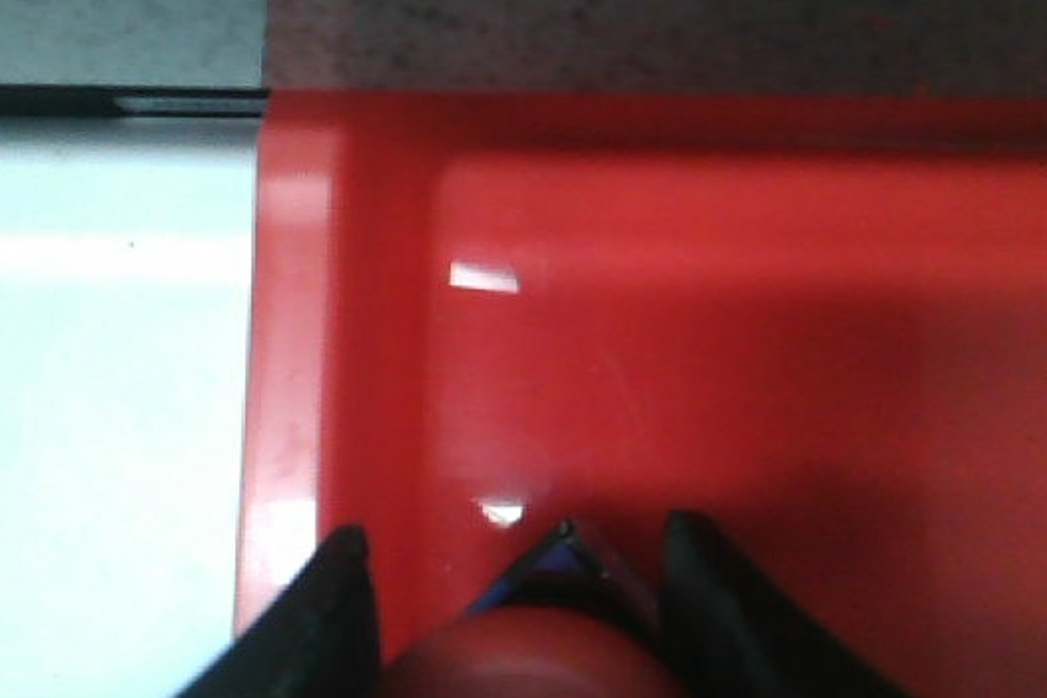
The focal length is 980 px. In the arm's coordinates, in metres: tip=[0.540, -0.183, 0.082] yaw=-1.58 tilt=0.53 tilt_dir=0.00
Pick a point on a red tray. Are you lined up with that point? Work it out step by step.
Red tray: pixel (850, 328)
Going straight down, the gripper lands at: (535, 599)
Error right in the picture ≈ 0.057 m
Error up in the picture ≈ 0.041 m
Picture right, in the arm's axes = (cos(yaw), sin(yaw)) = (cos(-1.58), sin(-1.58)) = (-0.009, -1.000)
Picture up, in the arm's axes = (-sin(yaw), cos(yaw)) = (1.000, -0.009)
Move = error right × picture right + error up × picture up = 0.057 × (-0.009, -1.000) + 0.041 × (1.000, -0.009) = (0.040, -0.057) m
Goal = tip + move = (0.540, -0.183) + (0.040, -0.057) = (0.580, -0.240) m
Distance to move = √(0.040² + (-0.057)²) = 0.070 m
Lined up (within 0.02 m)? 0.070 ≥ 0.02, so no
